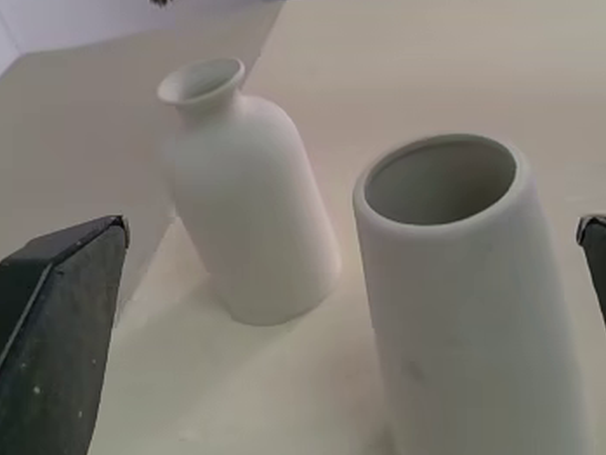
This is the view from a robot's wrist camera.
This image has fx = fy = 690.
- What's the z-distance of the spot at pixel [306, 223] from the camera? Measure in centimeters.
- Somewhere near 36.3 centimeters.
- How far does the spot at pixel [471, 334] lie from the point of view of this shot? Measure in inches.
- I'd estimate 8.5 inches.
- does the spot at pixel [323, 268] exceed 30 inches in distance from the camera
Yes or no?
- No
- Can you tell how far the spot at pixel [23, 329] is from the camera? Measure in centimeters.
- Around 6.8 centimeters.
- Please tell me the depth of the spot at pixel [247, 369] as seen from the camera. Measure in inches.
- It's 14.2 inches away.
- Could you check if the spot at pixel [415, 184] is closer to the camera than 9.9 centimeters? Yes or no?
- No
